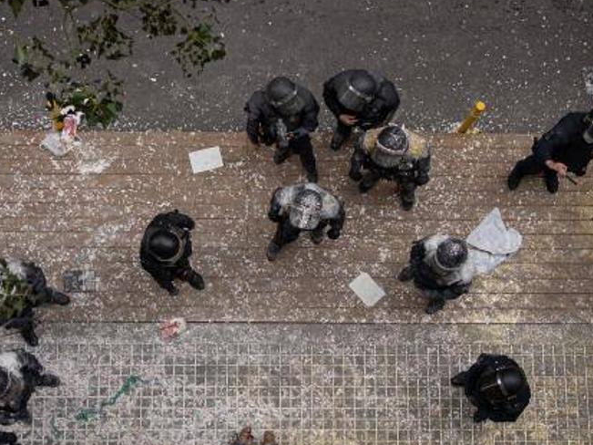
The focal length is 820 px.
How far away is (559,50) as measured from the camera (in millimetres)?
9384

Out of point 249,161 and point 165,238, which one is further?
point 249,161

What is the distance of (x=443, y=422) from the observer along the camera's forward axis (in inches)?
321

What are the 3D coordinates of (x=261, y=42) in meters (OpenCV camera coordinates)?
(-0.39, -2.01, 9.22)

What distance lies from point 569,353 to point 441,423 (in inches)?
58.7

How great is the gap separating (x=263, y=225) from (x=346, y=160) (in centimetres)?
116

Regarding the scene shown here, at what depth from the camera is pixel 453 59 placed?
30.5ft

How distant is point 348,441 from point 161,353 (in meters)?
2.04

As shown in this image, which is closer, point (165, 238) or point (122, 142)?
point (165, 238)

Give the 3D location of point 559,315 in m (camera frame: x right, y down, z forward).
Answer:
(2.67, 0.94, 8.48)

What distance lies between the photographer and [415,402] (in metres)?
8.20

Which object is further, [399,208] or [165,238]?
[399,208]

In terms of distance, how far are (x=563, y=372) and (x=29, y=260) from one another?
18.0ft

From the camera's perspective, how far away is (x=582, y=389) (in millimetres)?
8301

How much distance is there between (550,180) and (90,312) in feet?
16.2

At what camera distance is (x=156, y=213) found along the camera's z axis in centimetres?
856

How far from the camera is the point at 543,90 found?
9.24 metres

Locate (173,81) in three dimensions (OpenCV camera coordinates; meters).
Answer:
(-1.35, -1.54, 9.00)

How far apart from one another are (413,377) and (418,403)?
0.26 m

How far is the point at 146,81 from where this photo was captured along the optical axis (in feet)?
29.4

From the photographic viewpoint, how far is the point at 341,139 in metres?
8.71
